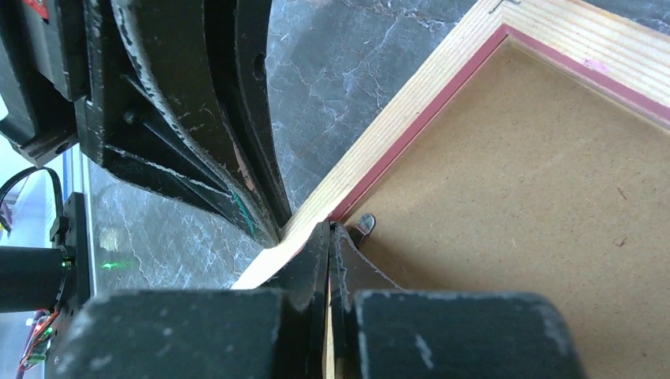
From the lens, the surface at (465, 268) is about 5 inches away.
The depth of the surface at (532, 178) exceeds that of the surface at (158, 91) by 1 inch.
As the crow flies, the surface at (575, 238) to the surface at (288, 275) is 3 inches.
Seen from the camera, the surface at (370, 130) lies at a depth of 6 inches.
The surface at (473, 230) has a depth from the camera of 5 inches.
